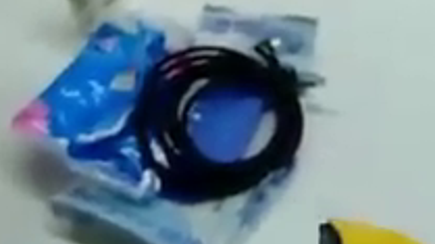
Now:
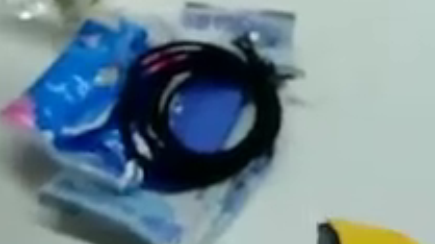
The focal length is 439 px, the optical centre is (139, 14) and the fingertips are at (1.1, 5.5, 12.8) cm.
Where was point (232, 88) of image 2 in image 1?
[252, 95]
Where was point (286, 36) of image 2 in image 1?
[307, 42]
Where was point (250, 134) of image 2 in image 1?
[271, 143]
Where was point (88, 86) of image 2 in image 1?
[104, 92]
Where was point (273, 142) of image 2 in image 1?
[294, 153]
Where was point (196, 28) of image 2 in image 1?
[216, 32]
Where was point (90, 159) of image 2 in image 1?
[105, 167]
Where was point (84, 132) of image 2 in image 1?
[99, 139]
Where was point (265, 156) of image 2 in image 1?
[285, 166]
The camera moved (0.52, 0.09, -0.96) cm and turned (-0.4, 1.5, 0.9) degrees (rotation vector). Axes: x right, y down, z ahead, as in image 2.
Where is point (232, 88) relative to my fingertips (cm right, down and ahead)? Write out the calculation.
Match in image 1: (252, 95)
Lens distortion: small
Without the rotation = (252, 95) rotated by (0.4, -1.5, -0.9) degrees = (241, 90)
Shift in x = 241 − 232 = 9 px, too small to triangulate
Depth by eye ≈ 31.2 cm
Right of the camera ≈ 6.8 cm
Down from the camera ≈ 5.4 cm
From the fingertips = (right, down, depth) − fingertips = (6.8, 5.4, 31.2) − (1.1, 5.5, 12.8) = (5.7, -0.1, 18.4) cm
Would the fingertips close on that exact spot? no
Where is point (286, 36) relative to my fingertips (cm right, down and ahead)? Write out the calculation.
Match in image 1: (307, 42)
Lens distortion: too large to triangulate
Depth by eye ≈ 33.3 cm
Right of the camera ≈ 11.6 cm
Down from the camera ≈ 1.8 cm
From the fingertips = (right, down, depth) − fingertips = (11.6, 1.8, 33.3) − (1.1, 5.5, 12.8) = (10.5, -3.7, 20.5) cm
Would the fingertips close on that exact spot? no
